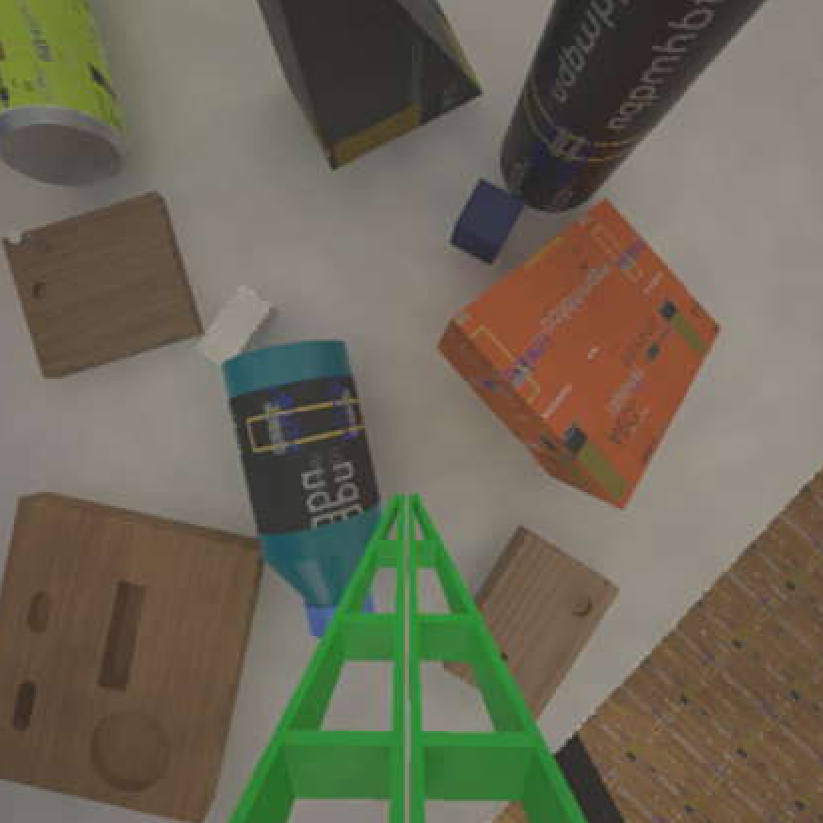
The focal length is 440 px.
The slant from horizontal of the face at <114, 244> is 0°.
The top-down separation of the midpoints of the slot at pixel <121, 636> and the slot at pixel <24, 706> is 5.9 cm.
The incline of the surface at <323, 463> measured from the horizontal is 25°.
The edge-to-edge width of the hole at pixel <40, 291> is 0.8 cm.
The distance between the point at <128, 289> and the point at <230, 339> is 5.9 cm.
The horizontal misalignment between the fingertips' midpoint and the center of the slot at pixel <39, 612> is 18.7 cm.
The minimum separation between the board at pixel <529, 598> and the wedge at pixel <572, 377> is 2.9 cm.
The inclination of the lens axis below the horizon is 89°.
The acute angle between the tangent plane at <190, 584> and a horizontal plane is 0°.
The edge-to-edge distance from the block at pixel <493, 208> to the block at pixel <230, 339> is 9.2 cm.
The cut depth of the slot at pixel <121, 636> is 1.1 cm.
